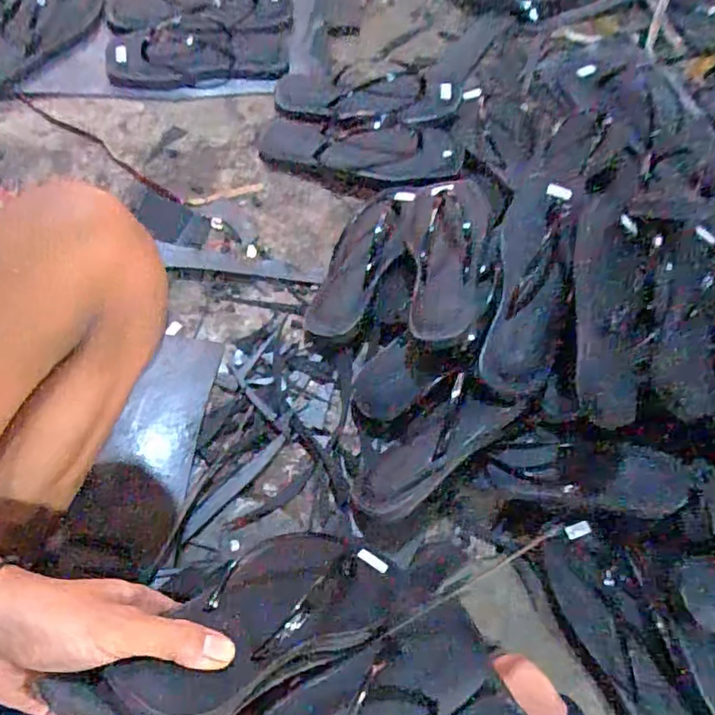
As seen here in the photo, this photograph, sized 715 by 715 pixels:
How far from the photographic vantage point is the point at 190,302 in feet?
2.182

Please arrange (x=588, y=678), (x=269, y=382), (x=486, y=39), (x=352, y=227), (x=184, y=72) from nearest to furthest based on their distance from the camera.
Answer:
(x=588, y=678), (x=269, y=382), (x=352, y=227), (x=184, y=72), (x=486, y=39)

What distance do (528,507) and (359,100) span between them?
0.565m

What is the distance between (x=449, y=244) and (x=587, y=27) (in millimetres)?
533

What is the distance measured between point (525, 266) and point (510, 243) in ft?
0.101

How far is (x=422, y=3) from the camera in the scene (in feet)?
3.181

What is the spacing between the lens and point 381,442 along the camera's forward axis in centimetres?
59.2

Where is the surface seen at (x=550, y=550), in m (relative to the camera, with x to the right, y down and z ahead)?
(0.183, 0.191, 0.544)

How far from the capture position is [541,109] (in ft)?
2.800

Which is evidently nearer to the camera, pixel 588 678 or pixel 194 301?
pixel 588 678

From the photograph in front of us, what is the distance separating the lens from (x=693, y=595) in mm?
521

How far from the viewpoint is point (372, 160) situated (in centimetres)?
78.0

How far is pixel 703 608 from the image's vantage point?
0.517 metres

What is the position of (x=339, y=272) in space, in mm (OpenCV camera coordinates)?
(-27, -92, 700)

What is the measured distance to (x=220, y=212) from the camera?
74.1cm

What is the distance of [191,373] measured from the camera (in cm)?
60.0

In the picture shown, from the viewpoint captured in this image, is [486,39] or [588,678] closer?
[588,678]

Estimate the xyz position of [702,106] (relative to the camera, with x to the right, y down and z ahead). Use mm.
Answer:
(491, -348, 945)

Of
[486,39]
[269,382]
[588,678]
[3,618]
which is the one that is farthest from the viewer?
[486,39]

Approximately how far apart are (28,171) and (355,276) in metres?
0.429

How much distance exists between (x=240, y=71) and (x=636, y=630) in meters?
0.835

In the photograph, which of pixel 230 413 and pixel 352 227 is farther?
pixel 352 227

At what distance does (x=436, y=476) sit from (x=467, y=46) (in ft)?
2.279
